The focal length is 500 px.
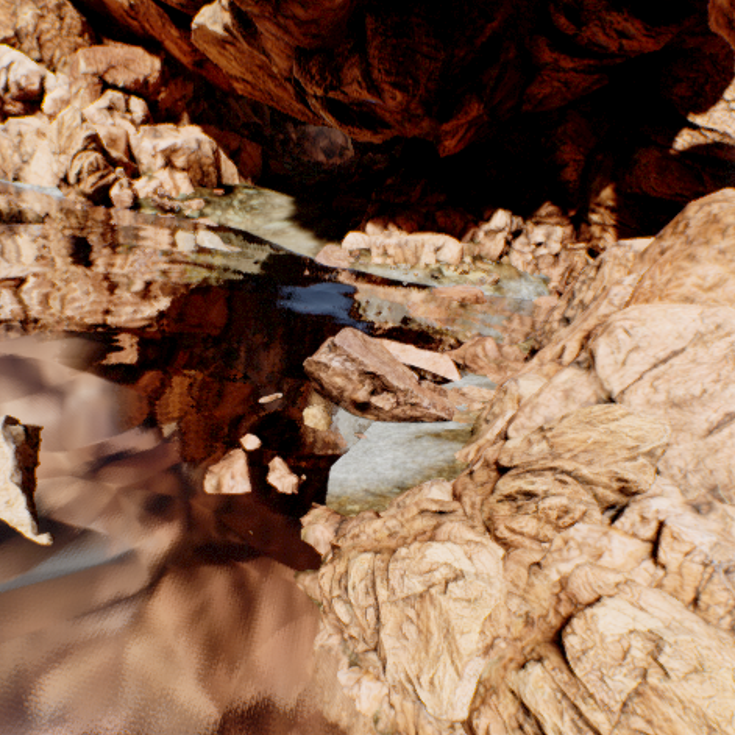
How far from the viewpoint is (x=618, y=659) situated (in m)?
6.13

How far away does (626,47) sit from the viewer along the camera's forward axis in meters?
38.4

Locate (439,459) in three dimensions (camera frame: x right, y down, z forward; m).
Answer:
(1.84, 2.48, 13.25)

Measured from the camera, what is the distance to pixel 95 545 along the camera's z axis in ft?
28.7

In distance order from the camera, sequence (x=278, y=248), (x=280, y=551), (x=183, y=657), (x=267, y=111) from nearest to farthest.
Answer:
(x=183, y=657)
(x=280, y=551)
(x=278, y=248)
(x=267, y=111)

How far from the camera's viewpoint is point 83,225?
38274mm

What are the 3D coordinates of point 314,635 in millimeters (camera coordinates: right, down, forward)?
(-906, 4519, 8028)

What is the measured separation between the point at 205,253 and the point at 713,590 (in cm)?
3640

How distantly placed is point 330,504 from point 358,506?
0.66m

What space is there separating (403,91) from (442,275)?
46.9ft

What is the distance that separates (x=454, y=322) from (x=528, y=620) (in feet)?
85.7

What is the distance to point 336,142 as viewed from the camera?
268ft

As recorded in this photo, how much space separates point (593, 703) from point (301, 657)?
415cm

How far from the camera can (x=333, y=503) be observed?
37.8 feet

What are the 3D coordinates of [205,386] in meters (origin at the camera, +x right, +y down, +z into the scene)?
(-5.41, 0.66, 16.07)

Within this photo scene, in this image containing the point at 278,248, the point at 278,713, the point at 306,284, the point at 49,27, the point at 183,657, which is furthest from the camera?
the point at 49,27

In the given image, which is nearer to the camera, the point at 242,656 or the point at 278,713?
the point at 278,713

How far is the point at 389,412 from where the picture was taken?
623 inches

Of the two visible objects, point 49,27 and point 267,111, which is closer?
point 49,27

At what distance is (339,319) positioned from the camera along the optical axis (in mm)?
27303

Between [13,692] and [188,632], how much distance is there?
2.40 meters

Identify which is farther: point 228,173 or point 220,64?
point 228,173

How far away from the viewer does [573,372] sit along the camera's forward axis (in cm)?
967
